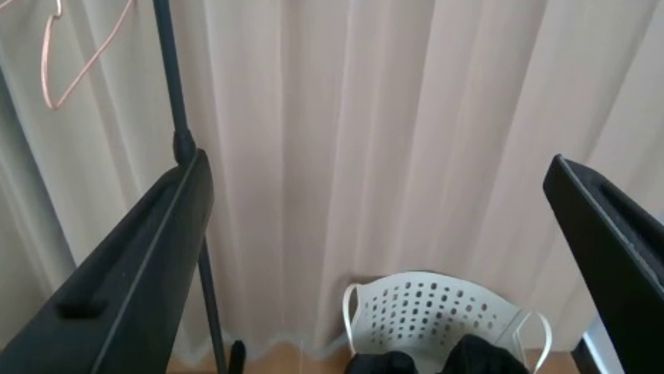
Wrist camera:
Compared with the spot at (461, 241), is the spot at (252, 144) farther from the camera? No.
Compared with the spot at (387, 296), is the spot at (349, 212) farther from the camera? No.
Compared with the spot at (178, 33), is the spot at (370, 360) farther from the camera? Yes.
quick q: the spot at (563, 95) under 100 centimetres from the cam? Yes.
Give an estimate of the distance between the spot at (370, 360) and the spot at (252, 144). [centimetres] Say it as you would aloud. Fifty centimetres.
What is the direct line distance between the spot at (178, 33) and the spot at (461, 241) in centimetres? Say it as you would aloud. Seventy-five centimetres.
